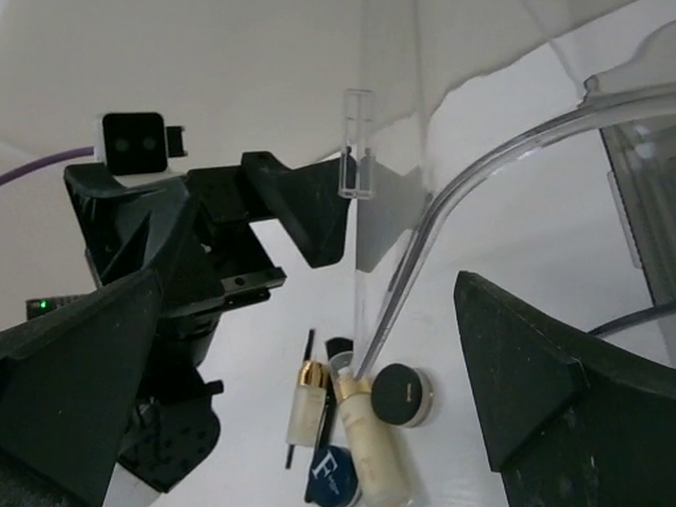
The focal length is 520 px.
narrower than 42 millimeters, the black compact at (400, 395)?
Answer:
no
I'm wondering how far the blue compact at (331, 474) is from the black compact at (400, 395). Report lengths in mm.
Answer:
119
